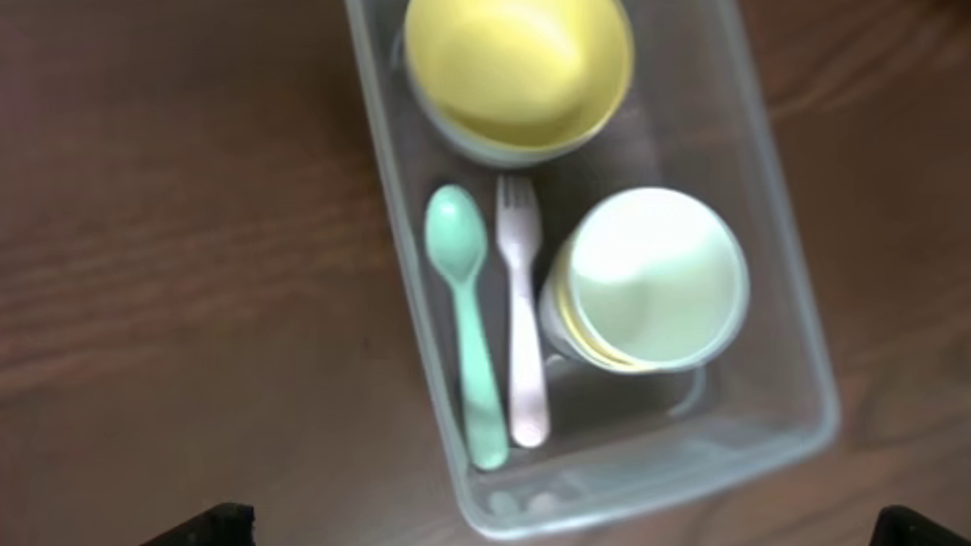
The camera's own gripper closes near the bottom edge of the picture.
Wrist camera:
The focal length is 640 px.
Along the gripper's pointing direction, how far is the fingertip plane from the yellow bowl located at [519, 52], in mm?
310
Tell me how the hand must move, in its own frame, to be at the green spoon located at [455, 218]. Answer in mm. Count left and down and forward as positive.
(+55, +38, +279)
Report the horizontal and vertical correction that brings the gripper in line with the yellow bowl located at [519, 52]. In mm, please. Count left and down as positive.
(+18, -48)
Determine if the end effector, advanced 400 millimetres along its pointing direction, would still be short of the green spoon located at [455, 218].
no
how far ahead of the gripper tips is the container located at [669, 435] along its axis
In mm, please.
247
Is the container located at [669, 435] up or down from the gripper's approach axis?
down
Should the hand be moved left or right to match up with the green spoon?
left
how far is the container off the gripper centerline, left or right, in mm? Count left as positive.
-71
